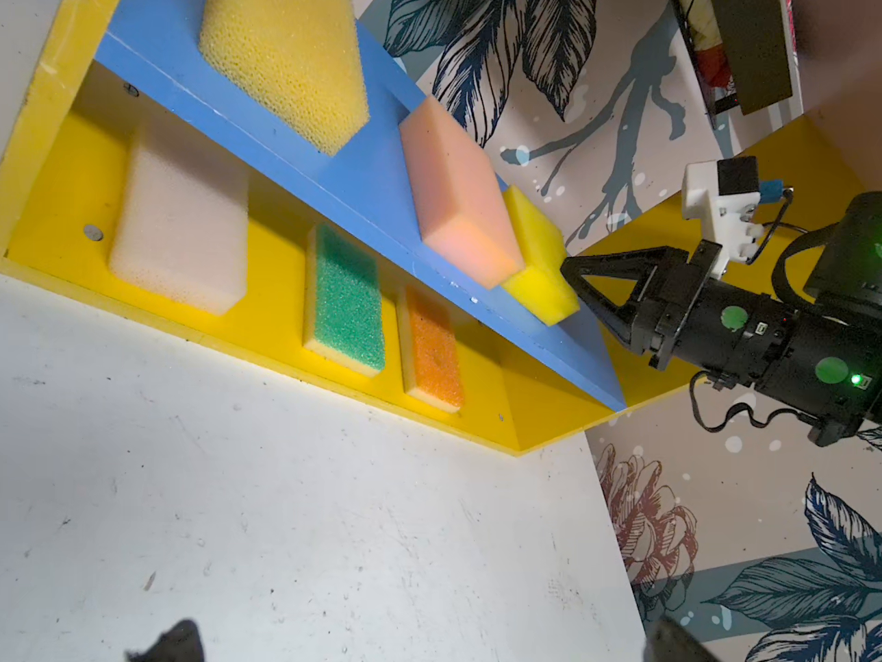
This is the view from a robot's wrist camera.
**Question:** If someone meant to list the green sponge at 344,305 and the white sponge at 180,239 from right to left but mistakenly went left to right, which would they name first, the white sponge at 180,239 or the green sponge at 344,305?
**Answer:** the white sponge

**Question:** If the orange sponge at 468,231 is struck on the side facing toward the yellow sponge at 281,22, which way does it get knocked from the camera's view, right or left?
**Answer:** right

**Question:** If the white sponge at 180,239 and the orange sponge at 468,231 were both pushed leftward across the camera's view, which of the white sponge at 180,239 or the orange sponge at 468,231 would be in the lead?
**Answer:** the white sponge

**Question:** If the picture were mirrored top-to-bottom, would the yellow sponge at 281,22 then sit nearer the bottom edge than the orange sponge at 468,231?
**Answer:** yes

**Question:** To reach the yellow sponge at 281,22 from the image centre, should the gripper move away from or towards the image's left edge?
**Answer:** towards

**Question:** In standard image coordinates, where y grows downward, which of the green sponge at 344,305 or the yellow sponge at 281,22 has the smaller y value?
**Answer:** the yellow sponge

